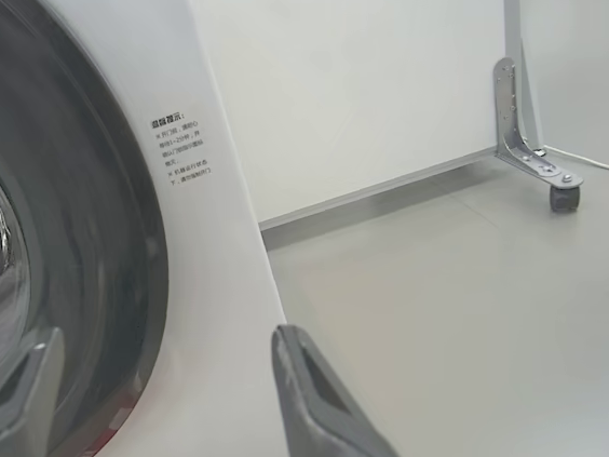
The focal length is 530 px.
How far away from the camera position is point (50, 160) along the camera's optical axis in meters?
0.329

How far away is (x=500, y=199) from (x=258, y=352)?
82.5cm

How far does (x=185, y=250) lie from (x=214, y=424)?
0.177 meters

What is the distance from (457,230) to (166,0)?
0.845 meters

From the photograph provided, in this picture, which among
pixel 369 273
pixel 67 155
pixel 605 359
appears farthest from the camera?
pixel 369 273

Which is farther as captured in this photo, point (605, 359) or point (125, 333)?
point (605, 359)

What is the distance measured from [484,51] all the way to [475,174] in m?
0.269

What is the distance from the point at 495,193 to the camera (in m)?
1.180

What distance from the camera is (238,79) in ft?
3.243

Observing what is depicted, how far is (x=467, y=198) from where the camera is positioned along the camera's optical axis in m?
1.190

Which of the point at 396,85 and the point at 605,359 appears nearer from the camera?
the point at 605,359

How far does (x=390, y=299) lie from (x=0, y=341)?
2.226 ft

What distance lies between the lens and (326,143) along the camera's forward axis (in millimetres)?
1077

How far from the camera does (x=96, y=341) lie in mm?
377

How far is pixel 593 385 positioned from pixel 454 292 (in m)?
0.263

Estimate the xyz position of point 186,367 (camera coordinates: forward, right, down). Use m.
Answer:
(0.433, -0.098, 0.116)

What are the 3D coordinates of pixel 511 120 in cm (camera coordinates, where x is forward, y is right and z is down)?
(116.2, 37.9, -19.4)

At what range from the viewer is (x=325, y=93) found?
3.420ft

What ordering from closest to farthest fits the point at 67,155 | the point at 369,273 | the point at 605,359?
the point at 67,155, the point at 605,359, the point at 369,273

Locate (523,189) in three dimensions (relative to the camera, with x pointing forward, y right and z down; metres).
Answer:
(1.167, 0.411, -0.066)

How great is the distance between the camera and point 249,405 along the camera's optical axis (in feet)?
1.545

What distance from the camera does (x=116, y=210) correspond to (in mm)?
347

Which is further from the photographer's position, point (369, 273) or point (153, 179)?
point (369, 273)
